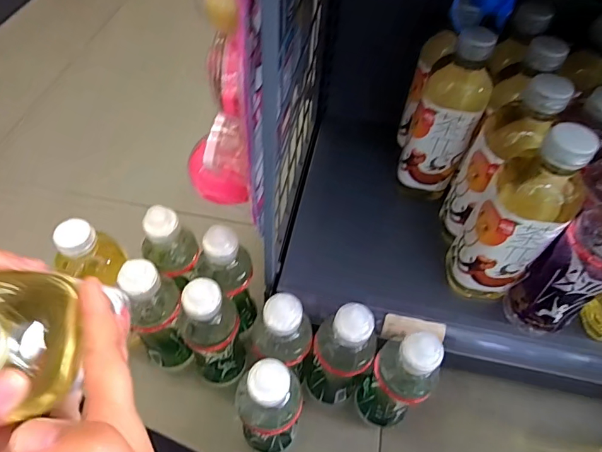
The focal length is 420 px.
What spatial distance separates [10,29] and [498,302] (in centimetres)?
121.7

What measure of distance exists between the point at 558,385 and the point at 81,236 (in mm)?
652

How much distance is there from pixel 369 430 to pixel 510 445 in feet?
0.630

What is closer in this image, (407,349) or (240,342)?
(407,349)

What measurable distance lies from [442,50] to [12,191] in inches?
32.81

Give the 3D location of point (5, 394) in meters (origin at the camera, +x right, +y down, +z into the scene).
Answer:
(-0.121, 0.069, 0.174)

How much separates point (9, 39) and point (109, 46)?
0.725 feet

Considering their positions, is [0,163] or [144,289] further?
[0,163]

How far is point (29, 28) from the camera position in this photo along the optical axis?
1030mm

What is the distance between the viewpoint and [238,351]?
1.908 ft

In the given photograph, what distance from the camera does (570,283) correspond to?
1.355ft

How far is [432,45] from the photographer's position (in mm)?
529

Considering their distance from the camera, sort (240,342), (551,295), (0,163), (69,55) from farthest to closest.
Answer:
(69,55) → (0,163) → (240,342) → (551,295)

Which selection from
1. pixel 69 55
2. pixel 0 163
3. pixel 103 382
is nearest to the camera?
pixel 103 382

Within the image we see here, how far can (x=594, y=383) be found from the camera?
0.579 meters

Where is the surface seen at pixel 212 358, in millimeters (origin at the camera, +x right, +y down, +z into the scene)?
(-107, 162, 516)

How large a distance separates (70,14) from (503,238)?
3.817 feet

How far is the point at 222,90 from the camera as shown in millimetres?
326

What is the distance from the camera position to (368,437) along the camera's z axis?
0.574 meters

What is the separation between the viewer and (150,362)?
1.886ft

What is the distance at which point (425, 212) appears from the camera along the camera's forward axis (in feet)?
1.991

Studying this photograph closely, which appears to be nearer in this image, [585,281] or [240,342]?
[585,281]

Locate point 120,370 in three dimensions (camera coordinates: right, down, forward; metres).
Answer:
(-0.087, 0.070, 0.204)
